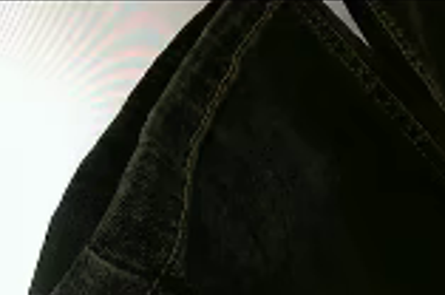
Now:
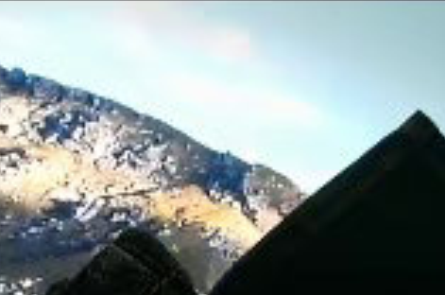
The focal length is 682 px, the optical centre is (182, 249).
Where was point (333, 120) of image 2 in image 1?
out of view
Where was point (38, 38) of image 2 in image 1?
out of view
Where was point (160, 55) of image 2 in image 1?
out of view
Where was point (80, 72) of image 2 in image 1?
out of view
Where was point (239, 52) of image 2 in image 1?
out of view
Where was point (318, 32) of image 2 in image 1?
out of view
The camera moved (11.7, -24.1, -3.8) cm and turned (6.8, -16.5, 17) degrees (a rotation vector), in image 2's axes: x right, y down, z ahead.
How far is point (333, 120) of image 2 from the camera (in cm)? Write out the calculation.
Match in image 1: out of view, so can't triangulate
Depth ≈ 44.8 cm
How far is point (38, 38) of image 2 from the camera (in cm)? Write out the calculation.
Match in image 1: out of view, so can't triangulate
Depth ≈ 46.8 cm
